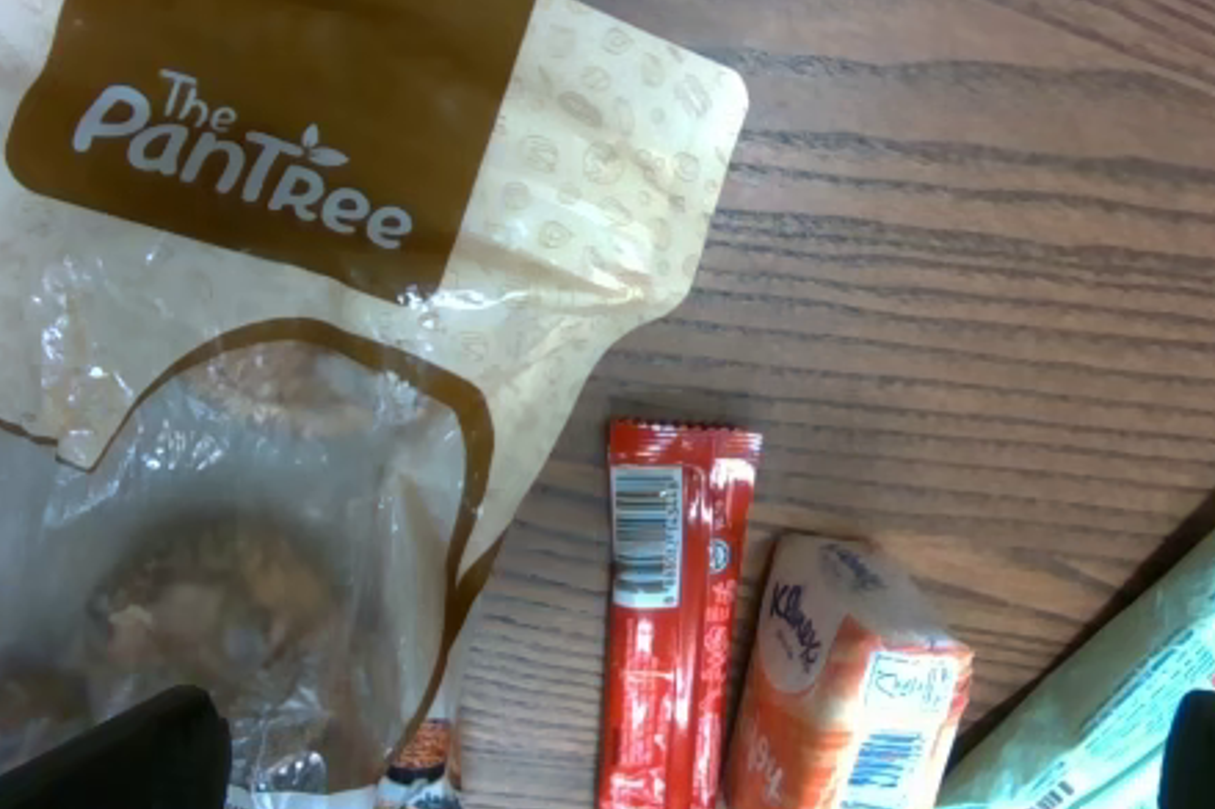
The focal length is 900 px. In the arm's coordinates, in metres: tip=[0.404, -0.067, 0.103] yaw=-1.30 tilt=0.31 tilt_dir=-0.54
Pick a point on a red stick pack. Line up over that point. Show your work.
Red stick pack: pixel (677, 465)
Where the gripper would land: (566, 456)
Gap right in the picture ~ 0.023 m
Gap up in the picture ~ -0.001 m
Picture right, in the arm's axes = (cos(yaw), sin(yaw)) = (cos(-1.30), sin(-1.30)) = (0.267, -0.964)
Picture up, in the arm's axes = (-sin(yaw), cos(yaw)) = (0.964, 0.267)
Move = gap right * picture right + gap up * picture up = 0.023 * (0.267, -0.964) + (-0.001) * (0.964, 0.267) = (0.005, -0.022) m
Goal = tip + move = (0.404, -0.067) + (0.005, -0.022) = (0.409, -0.089) m
Distance to move = sqrt(0.005**2 + (-0.022)**2) = 0.023 m
Lined up already (within 0.02 m)? 0.023 >= 0.02, so no
